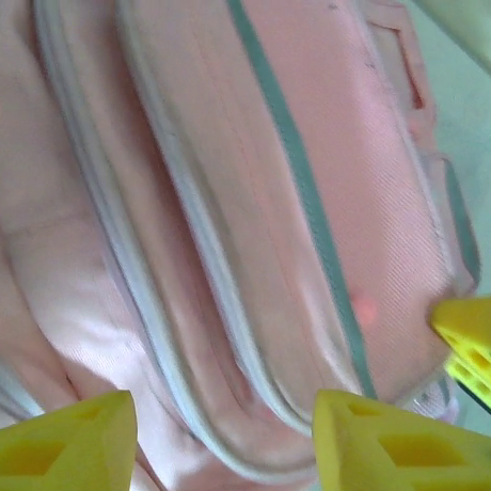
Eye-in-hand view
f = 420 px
- end effector lateral offset to the bag at (195,192): Left: 0.9 cm
- jaw tips to the bag at (195,192) forward along the tool axis: 7.1 cm
